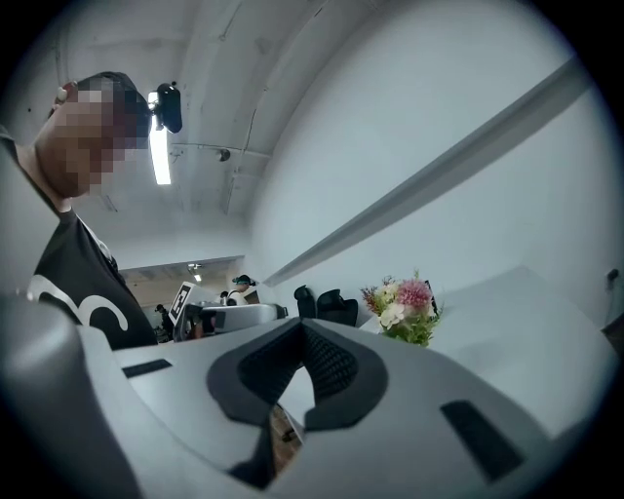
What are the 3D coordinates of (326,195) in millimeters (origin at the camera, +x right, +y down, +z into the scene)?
(168, -468, 1226)

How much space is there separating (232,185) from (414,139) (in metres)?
2.55

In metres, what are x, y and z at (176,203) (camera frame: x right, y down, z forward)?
(-2.460, -0.880, 2.204)

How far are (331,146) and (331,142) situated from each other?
0.127ft

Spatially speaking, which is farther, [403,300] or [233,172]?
[233,172]

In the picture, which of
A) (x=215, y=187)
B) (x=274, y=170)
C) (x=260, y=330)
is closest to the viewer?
(x=260, y=330)

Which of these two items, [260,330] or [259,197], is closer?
[260,330]

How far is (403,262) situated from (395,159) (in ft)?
2.21

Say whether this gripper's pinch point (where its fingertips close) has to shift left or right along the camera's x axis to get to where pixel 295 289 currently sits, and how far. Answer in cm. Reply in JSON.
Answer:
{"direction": "left", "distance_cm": 14.9}

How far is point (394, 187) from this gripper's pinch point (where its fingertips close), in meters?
0.95

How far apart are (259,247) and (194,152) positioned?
1.84 meters

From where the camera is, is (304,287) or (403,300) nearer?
(403,300)

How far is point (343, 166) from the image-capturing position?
1043mm

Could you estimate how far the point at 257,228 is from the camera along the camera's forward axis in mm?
2609

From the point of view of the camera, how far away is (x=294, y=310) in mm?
2181

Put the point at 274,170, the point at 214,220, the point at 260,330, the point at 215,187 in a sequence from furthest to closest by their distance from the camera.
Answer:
the point at 214,220, the point at 215,187, the point at 274,170, the point at 260,330

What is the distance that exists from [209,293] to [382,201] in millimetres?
1048

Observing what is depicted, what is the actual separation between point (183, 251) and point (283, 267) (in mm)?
1887

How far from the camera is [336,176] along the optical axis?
1.11m

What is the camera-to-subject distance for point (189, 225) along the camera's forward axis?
239.7cm

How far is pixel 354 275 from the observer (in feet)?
4.14

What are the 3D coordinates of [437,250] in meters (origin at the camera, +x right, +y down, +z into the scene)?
(0.795, 0.009, 0.728)

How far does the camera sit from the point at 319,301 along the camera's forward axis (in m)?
1.36

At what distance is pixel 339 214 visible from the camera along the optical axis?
1.14 meters

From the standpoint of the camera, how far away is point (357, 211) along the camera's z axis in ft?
3.30

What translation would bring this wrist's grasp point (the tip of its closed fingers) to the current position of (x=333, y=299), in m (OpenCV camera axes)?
(0.234, 0.367, 1.079)

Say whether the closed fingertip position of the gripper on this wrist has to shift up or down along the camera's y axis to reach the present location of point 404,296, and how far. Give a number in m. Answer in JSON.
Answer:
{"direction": "down", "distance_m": 0.040}
